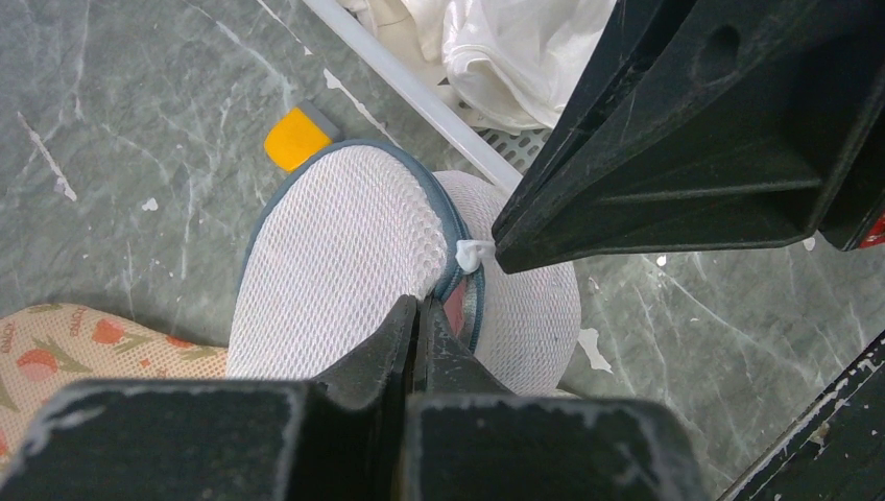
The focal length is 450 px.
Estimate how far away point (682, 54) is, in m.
0.085
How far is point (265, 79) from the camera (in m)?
0.378
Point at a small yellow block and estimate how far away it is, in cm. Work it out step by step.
Position in the image: (296, 140)
Opposite edges: (275, 162), (314, 123)
Apparent size = √((314 - 275)² + (162 - 123)²) = 55 px
Physical size ≈ 4.2 cm
Depth = focal length · physical size / apparent size = 450 · 4.2 / 55 = 34.4 cm
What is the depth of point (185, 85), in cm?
38.1
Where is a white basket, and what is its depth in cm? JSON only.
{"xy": [483, 148], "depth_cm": 24.3}
